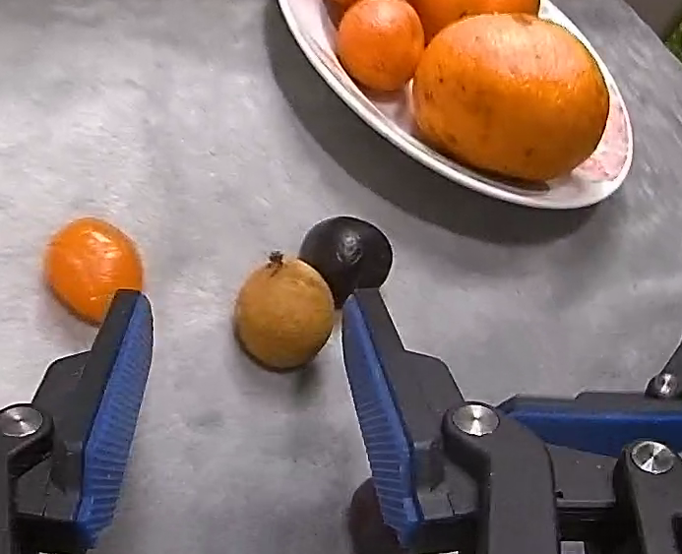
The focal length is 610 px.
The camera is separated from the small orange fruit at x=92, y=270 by 14 centimetres.
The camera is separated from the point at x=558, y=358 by 20 centimetres.
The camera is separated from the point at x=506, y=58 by 18 centimetres.
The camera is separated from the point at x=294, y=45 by 23 centimetres.
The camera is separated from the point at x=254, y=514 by 14 centimetres.
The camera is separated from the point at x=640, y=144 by 31 centimetres.
